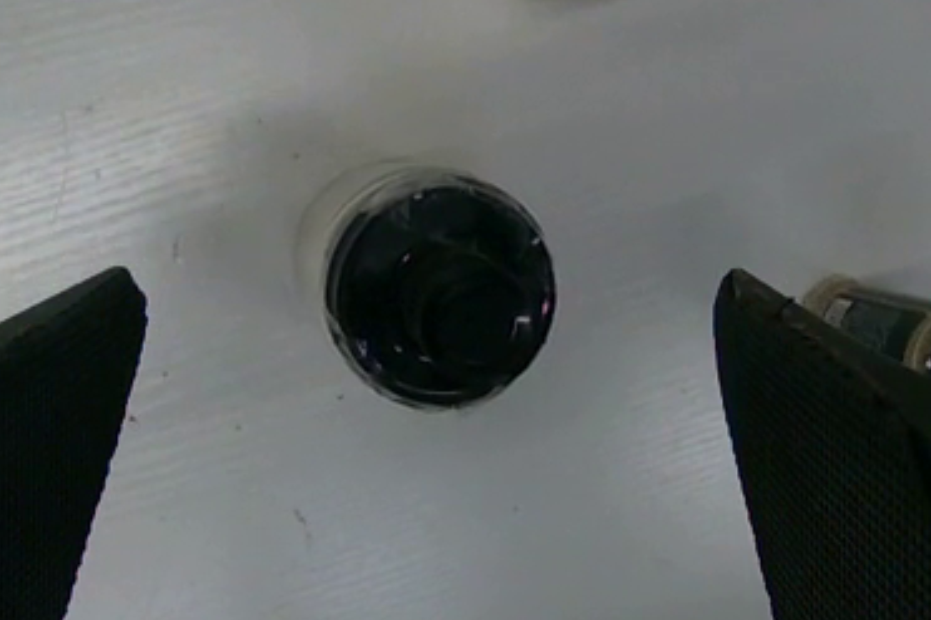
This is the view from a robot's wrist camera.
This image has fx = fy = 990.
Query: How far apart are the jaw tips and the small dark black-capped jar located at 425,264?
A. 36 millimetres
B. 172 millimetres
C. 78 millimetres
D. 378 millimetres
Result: C
